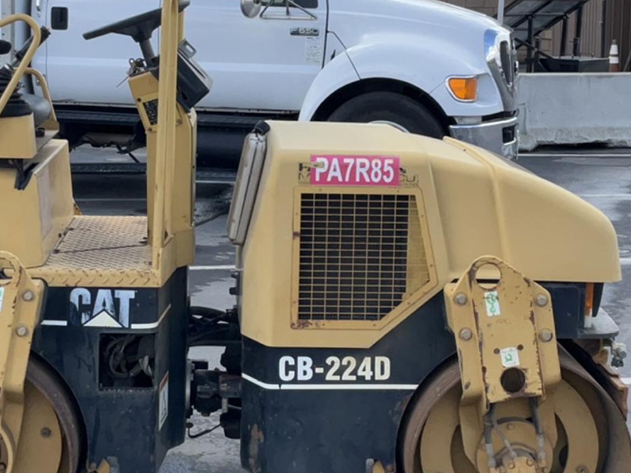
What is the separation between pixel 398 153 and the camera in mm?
4171

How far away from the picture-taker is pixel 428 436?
171 inches

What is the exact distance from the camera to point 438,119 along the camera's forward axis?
1020 cm

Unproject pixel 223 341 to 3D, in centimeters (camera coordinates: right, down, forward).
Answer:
(-34, 39, 480)

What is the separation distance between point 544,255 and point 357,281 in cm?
61

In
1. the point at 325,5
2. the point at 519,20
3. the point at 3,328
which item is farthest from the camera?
the point at 519,20

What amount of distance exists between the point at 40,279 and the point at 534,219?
1600mm

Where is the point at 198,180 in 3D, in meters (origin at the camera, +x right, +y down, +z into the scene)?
(-0.98, -0.47, 10.80)

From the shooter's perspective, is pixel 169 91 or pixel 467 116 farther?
pixel 467 116

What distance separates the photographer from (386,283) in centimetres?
424

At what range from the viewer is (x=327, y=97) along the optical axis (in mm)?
10147

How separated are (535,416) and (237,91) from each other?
20.9 ft

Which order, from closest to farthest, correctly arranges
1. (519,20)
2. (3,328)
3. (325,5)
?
(3,328)
(325,5)
(519,20)

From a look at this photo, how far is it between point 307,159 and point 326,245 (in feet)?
0.94

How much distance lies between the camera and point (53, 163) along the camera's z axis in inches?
186

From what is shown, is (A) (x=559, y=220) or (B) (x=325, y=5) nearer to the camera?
(A) (x=559, y=220)

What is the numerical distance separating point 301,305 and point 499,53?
660 centimetres

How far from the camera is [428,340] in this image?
14.1ft

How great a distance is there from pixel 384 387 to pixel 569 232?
787 millimetres

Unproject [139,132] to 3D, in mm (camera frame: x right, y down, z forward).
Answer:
(-1382, -820, 10113)

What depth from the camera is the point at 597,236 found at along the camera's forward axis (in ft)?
14.0

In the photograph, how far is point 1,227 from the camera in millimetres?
4128

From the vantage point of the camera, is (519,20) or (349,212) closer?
(349,212)
